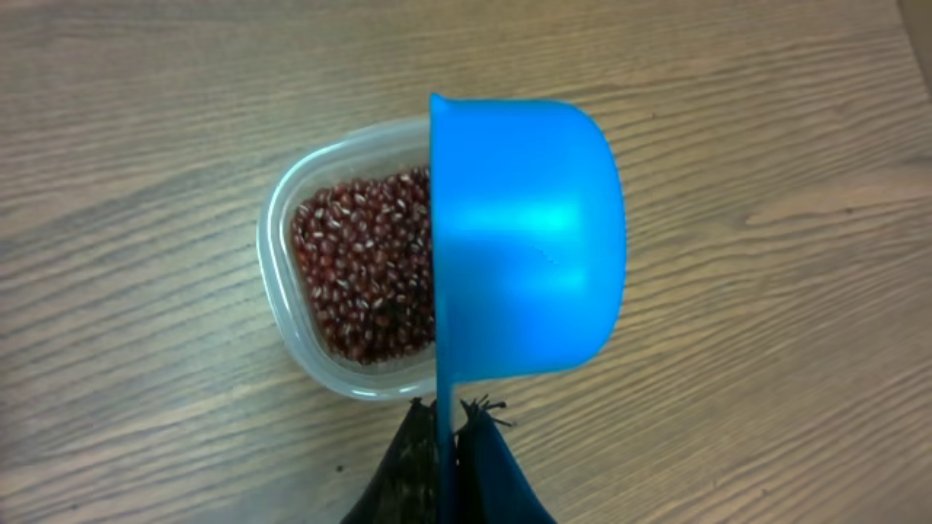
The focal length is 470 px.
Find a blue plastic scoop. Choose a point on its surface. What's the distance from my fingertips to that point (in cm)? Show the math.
Where the fingertips would meet: pixel (461, 433), depth ≈ 9.5 cm
Blue plastic scoop: pixel (526, 184), depth ≈ 9.2 cm
Forward = object depth - fingertip depth = 9.2 - 9.5 = -0.3 cm
Right of the fingertips ≈ 1.3 cm
Down from the fingertips ≈ -5.0 cm
Straight-line distance = √(forward² + right² + down²) = √((-0.3)² + 1.3² + (-5.0)²) = 5.2 cm
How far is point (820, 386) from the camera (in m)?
0.356
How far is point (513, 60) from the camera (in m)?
0.315
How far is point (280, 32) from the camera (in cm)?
27.5
